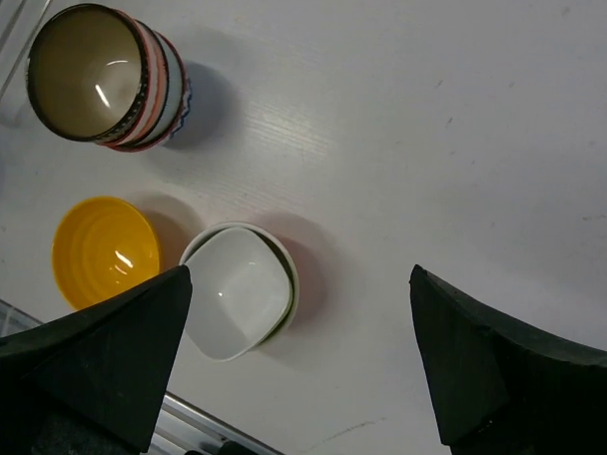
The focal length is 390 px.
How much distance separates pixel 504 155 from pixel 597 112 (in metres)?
0.083

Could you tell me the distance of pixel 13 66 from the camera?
0.468 meters

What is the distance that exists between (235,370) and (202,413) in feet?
0.212

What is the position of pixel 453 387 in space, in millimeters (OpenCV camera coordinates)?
(39, 41, 100)

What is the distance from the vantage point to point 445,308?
4.15 inches

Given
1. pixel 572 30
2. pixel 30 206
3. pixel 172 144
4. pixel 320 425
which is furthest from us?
pixel 30 206

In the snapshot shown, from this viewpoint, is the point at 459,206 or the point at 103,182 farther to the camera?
the point at 103,182

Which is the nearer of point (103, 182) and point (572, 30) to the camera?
point (572, 30)

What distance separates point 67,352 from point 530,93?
1.284 feet

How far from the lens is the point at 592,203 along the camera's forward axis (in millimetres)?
334

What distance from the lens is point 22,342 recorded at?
3.04 inches

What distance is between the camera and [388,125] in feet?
1.219

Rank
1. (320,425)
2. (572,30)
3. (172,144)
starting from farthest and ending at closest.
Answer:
(172,144) → (320,425) → (572,30)

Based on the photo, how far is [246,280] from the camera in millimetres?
381

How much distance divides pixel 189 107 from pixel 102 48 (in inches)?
3.47

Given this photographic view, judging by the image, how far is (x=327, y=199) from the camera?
0.387 metres

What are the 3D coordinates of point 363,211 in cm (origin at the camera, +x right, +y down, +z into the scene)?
(5.8, -1.6, 37.9)

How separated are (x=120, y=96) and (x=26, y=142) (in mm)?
183

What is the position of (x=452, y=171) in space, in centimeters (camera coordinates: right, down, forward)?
(13.8, -5.2, 36.0)

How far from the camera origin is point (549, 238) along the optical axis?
1.124 ft

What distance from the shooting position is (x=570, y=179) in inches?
13.28

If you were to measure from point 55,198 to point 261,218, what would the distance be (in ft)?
0.833

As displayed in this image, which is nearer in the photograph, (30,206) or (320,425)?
(320,425)
